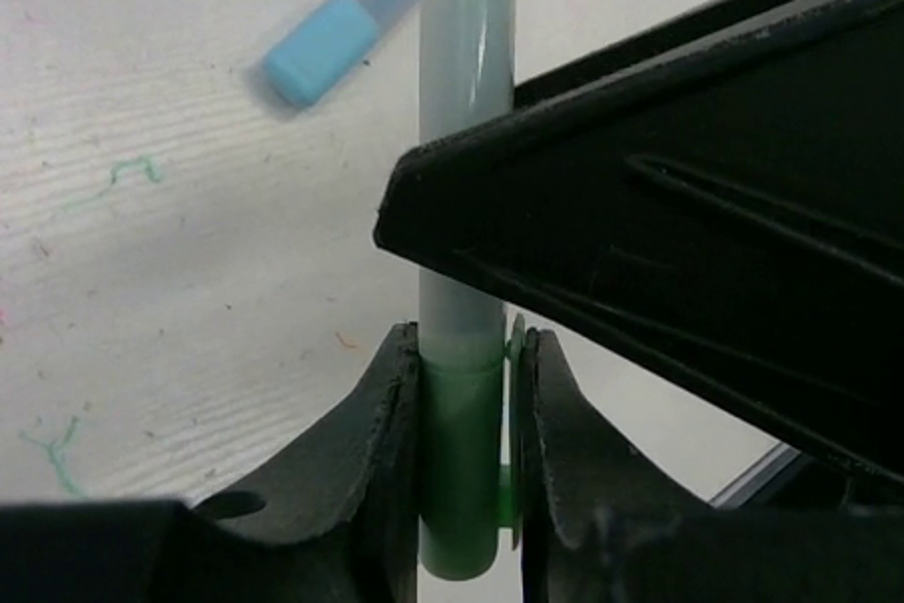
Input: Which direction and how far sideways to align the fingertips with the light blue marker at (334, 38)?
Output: 6.4 centimetres to the left
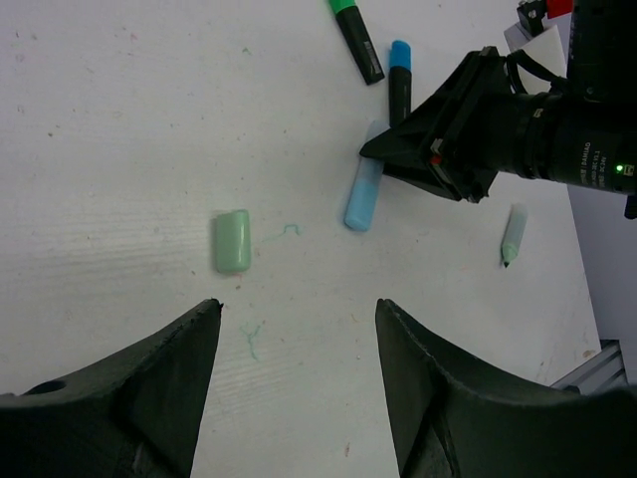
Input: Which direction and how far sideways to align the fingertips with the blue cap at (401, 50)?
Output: 9.1 centimetres to the right
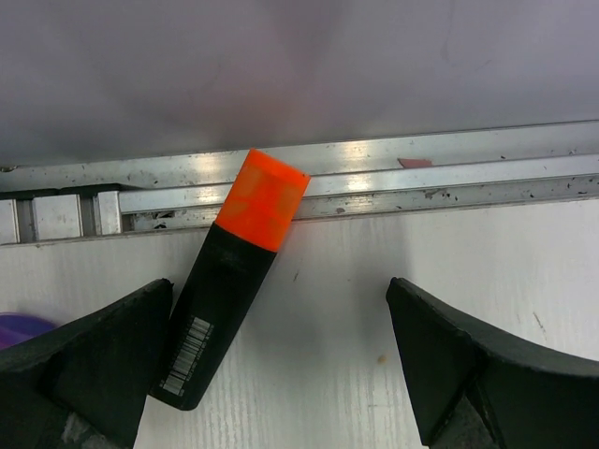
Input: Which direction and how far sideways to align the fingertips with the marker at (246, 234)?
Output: 1.4 centimetres to the left
